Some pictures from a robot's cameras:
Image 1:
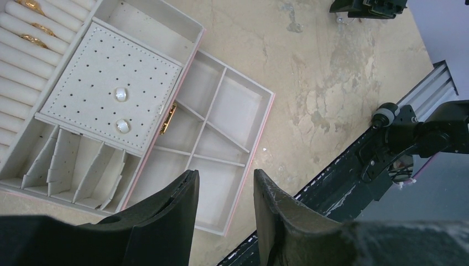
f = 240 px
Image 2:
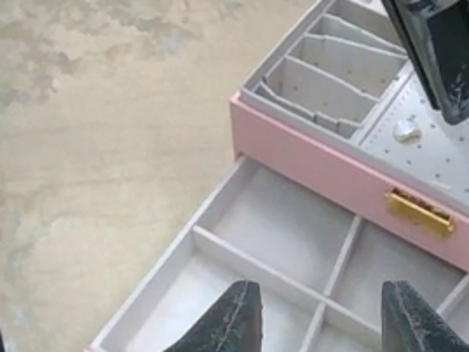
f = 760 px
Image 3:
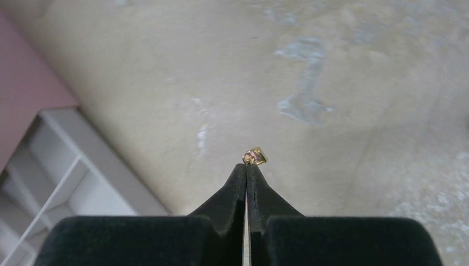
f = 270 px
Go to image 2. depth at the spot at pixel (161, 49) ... 533 mm
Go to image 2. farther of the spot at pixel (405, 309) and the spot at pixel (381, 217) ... the spot at pixel (381, 217)
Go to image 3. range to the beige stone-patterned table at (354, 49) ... 172 mm
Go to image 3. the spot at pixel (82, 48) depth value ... 247 mm
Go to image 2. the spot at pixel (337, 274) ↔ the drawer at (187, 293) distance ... 83 mm
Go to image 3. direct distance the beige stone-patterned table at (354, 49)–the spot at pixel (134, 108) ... 179 mm
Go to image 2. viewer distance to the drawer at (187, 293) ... 412 mm
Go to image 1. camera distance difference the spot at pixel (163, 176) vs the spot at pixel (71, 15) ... 82 mm
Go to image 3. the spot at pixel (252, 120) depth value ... 203 mm
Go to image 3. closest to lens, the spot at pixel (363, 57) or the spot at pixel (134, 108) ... the spot at pixel (363, 57)
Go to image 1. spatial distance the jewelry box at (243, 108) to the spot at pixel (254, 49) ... 104 mm
